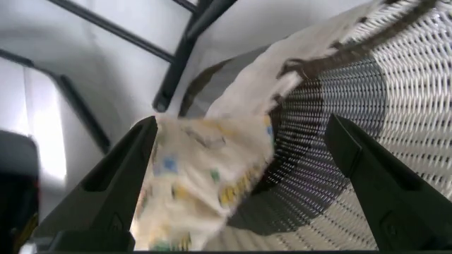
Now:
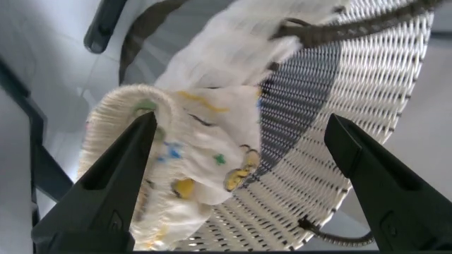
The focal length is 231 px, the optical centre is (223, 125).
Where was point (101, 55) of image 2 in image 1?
[164, 113]
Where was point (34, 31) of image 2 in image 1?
[119, 100]
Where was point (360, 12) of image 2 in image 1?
[392, 45]
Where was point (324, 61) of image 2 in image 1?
[370, 97]
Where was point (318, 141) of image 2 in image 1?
hidden
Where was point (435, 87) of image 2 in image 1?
out of view
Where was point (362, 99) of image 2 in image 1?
[422, 130]
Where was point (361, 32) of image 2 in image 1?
[345, 61]
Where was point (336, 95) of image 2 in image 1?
[390, 130]
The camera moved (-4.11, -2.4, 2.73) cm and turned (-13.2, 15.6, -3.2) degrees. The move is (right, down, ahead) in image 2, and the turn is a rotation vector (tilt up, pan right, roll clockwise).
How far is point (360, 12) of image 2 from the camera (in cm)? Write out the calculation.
In image 1: (392, 45)
Lens distortion: small
Without the rotation = (392, 45) rotated by (13.2, -15.6, 3.2) degrees = (326, 5)
Parallax in x = 326 − 360 = -34 px
Pixels from centre = 326 − 223 = 103 px
Depth = (focal length × move right − pixels from centre × move ahead) ÷ parallax = (231 × (-4.11) − 103 × 2.73) ÷ (-34) = (-949.41 − 281.19) ÷ (-34) = -1230.6 ÷ (-34) = 36.2 cm
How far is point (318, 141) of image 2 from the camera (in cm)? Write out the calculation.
In image 1: hidden, so can't triangulate
Depth by eye ≈ 46.6 cm
